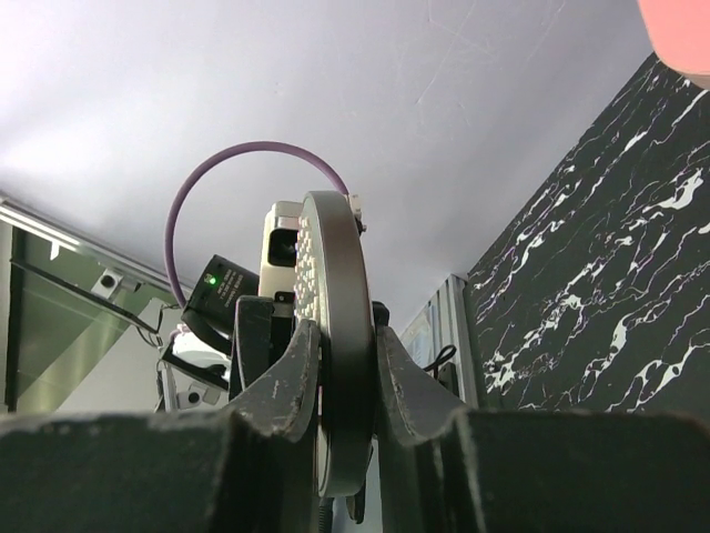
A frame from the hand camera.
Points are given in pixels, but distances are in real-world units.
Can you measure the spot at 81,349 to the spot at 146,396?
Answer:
Approximately 2.185 m
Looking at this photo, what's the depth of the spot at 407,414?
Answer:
Approximately 0.070 m
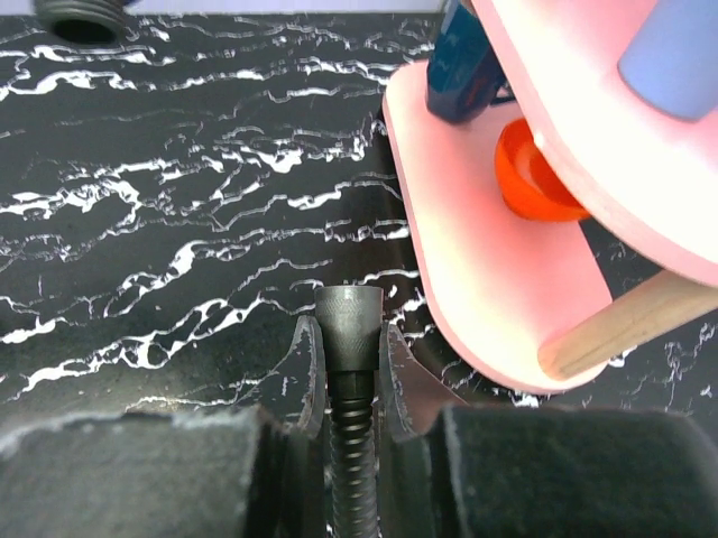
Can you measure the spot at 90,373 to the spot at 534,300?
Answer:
Approximately 0.337 m
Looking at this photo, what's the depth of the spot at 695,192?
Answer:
Approximately 0.217 m
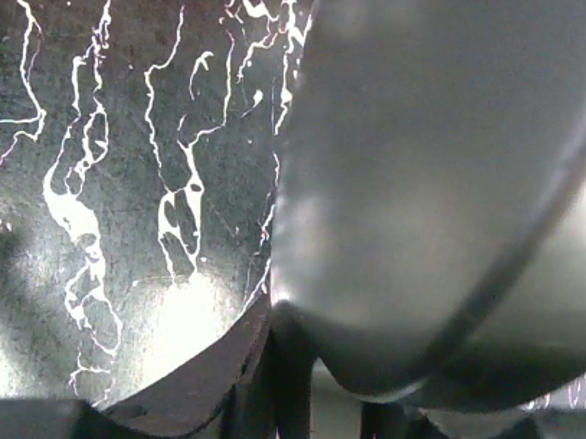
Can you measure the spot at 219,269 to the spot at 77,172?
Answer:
Approximately 0.090 m
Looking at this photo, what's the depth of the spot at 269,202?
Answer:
Approximately 0.328 m
